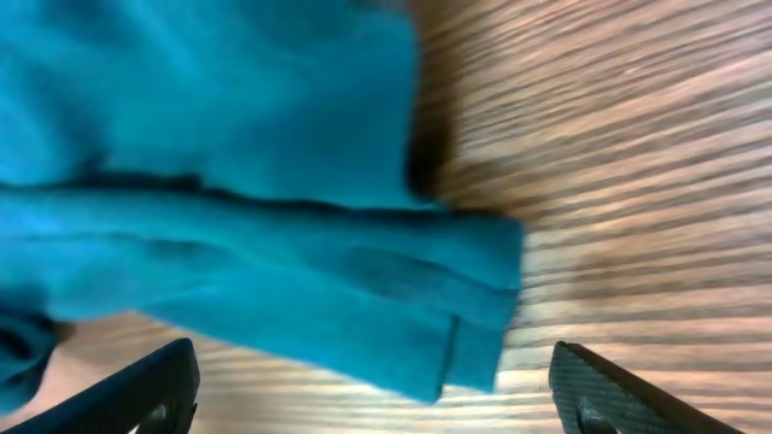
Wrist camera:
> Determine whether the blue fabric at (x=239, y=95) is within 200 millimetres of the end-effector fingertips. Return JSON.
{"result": true}
